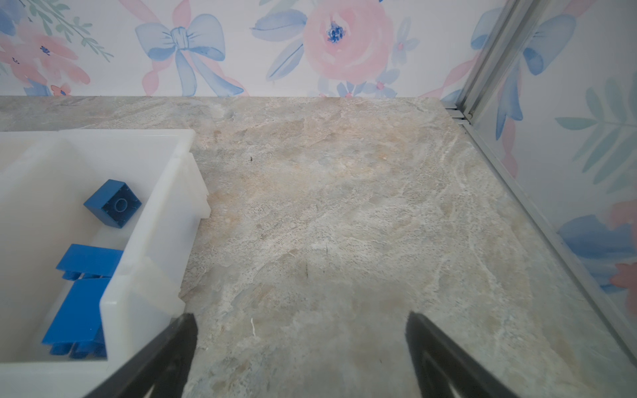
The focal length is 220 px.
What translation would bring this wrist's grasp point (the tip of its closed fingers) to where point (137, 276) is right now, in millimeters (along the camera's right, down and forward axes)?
(-91, -10, 31)

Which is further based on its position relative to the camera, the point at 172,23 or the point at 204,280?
the point at 172,23

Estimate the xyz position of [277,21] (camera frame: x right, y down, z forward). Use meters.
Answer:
(-0.038, -0.259, 0.346)

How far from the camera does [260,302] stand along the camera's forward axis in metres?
0.186

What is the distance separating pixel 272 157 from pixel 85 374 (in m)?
0.239

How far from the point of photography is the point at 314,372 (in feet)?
0.516

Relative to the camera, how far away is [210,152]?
0.305 m

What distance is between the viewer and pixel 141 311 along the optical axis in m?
0.129

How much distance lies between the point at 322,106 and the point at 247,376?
0.351 metres

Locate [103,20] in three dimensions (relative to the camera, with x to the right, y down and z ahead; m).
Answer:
(-0.312, -0.264, 0.350)

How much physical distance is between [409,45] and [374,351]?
410 millimetres

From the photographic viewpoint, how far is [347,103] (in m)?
0.384

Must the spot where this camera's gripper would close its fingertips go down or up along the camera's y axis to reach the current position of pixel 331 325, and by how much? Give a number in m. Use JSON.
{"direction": "down", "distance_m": 0.042}

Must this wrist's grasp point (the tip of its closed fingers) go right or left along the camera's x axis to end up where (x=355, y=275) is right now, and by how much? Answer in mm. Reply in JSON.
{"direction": "right", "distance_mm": 48}

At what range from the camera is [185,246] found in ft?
0.657

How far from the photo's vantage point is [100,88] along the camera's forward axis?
42.0 centimetres

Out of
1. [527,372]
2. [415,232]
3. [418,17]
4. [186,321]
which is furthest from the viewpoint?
[418,17]

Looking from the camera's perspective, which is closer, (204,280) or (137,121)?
(204,280)

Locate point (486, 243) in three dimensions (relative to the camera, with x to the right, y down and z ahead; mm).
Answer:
(181, 41, 220)

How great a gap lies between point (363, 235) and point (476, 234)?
115mm

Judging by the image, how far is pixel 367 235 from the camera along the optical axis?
0.737 ft

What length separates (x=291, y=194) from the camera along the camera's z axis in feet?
0.845

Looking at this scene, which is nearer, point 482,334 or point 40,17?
point 482,334

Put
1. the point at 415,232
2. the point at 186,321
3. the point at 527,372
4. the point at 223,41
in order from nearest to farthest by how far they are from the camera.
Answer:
the point at 186,321 < the point at 527,372 < the point at 415,232 < the point at 223,41

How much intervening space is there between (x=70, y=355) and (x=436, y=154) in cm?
39.9

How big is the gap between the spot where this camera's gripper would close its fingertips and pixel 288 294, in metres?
0.100

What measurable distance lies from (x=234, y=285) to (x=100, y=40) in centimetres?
45.4
